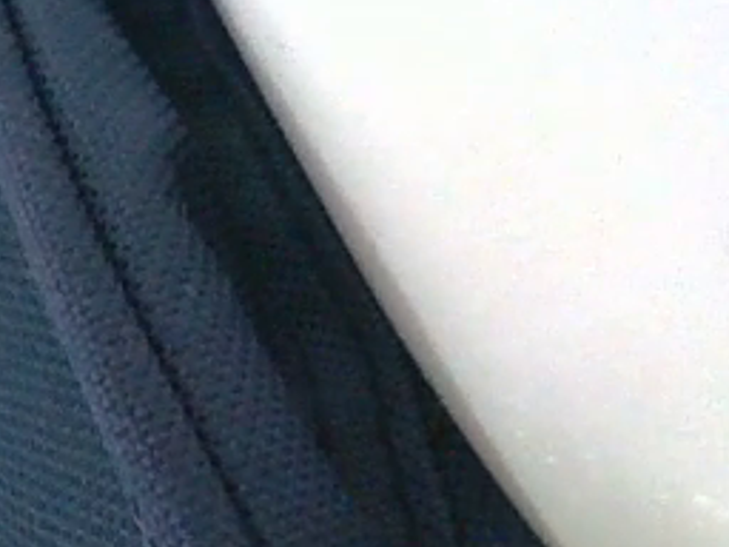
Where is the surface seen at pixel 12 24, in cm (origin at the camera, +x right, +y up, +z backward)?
(-2.9, 2.0, -9.5)

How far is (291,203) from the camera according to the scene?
90 millimetres

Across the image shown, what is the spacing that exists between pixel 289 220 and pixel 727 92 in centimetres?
3.6

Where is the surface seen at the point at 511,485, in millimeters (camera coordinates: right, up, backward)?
(10, -15, -79)

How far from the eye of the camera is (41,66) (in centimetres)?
9.2

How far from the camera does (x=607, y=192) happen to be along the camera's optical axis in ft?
0.232

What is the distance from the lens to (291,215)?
90 millimetres

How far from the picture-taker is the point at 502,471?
0.080 m

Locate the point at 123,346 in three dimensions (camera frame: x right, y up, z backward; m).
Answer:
(-0.017, -0.005, -0.077)

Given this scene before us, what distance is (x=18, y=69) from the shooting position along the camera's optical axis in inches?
3.62

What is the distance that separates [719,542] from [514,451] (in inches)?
0.62

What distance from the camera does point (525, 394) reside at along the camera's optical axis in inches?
2.99

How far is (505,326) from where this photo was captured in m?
0.076

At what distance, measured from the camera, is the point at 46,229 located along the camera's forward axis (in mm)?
83
